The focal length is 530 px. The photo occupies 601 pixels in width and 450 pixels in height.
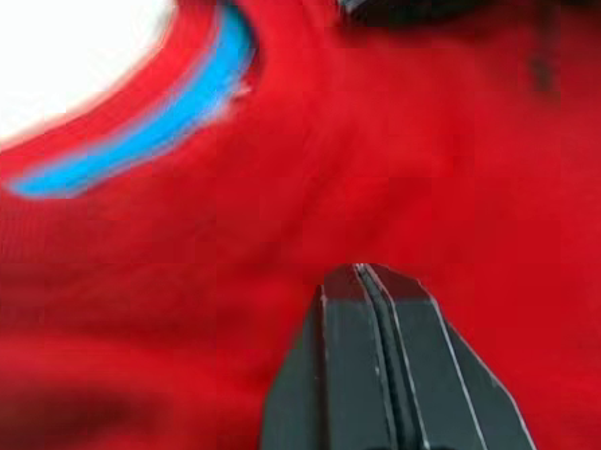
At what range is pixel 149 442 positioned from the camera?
73 millimetres

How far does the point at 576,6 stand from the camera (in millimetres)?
151

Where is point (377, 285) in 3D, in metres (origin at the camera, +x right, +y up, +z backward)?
(0.011, -0.009, -0.078)

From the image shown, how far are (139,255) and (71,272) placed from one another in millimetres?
11

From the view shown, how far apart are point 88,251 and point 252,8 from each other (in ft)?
0.271

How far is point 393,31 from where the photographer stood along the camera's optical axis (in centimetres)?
14.0

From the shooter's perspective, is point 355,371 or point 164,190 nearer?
point 355,371

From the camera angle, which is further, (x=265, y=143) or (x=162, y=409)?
(x=265, y=143)

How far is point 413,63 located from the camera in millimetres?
134

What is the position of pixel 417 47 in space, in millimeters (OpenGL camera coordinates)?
(30, 46, -138)

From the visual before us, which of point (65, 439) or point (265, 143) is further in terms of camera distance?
point (265, 143)

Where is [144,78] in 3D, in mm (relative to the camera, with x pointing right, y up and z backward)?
(-38, 36, -131)

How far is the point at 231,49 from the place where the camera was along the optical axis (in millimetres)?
136

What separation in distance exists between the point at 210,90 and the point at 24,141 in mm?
42

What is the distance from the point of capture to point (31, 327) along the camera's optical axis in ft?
0.273

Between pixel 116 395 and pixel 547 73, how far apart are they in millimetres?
128

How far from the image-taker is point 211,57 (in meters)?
0.135

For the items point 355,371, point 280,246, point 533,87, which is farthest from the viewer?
point 533,87

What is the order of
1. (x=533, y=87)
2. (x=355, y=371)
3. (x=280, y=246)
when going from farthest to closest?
(x=533, y=87) → (x=280, y=246) → (x=355, y=371)

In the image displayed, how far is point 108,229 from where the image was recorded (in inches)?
3.68

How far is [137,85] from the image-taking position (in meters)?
0.130

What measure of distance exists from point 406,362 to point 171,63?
4.02 inches
